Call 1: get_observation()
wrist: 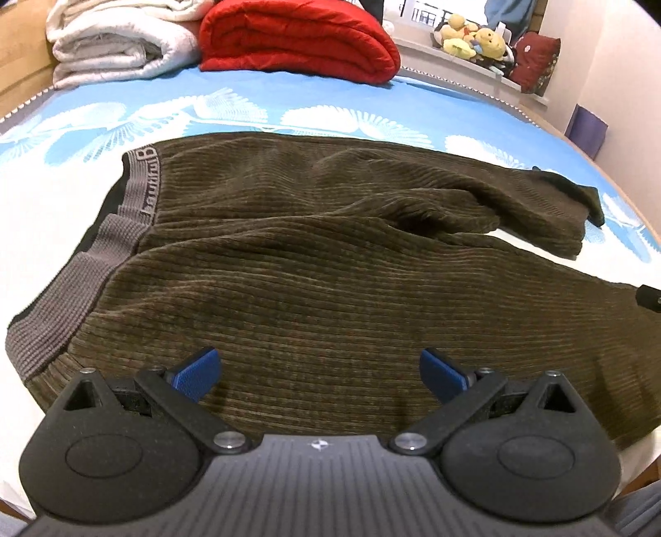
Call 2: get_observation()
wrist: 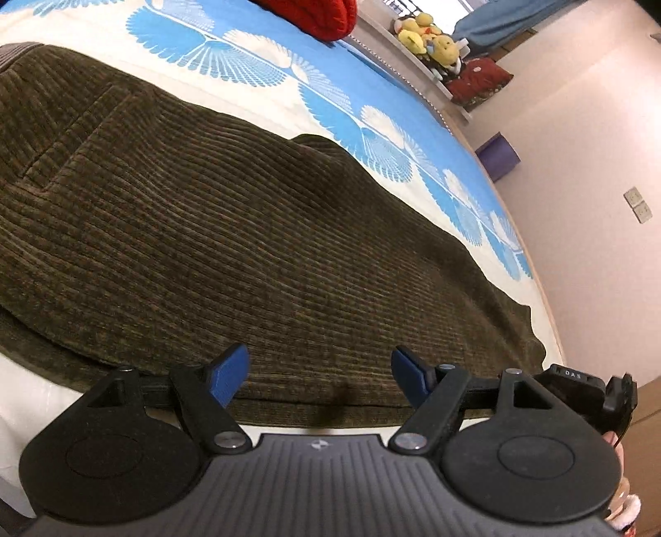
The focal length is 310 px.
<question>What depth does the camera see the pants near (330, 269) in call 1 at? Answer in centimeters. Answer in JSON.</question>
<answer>{"answer_cm": 22.9}</answer>
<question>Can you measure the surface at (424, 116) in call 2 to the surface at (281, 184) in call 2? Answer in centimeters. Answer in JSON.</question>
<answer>{"answer_cm": 104.8}</answer>
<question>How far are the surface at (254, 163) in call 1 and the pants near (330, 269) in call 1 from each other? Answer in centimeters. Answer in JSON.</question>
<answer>{"answer_cm": 17.1}</answer>
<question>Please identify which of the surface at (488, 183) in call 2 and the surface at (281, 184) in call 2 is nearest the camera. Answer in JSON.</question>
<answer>{"answer": "surface at (281, 184) in call 2"}</answer>
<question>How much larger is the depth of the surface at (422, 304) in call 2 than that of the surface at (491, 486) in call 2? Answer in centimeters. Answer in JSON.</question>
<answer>{"answer_cm": 26.1}</answer>
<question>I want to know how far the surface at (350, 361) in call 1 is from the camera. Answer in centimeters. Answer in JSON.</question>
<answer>{"answer_cm": 18.8}</answer>
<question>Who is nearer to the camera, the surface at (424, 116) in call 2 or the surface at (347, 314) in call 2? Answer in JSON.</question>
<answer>{"answer": "surface at (347, 314) in call 2"}</answer>
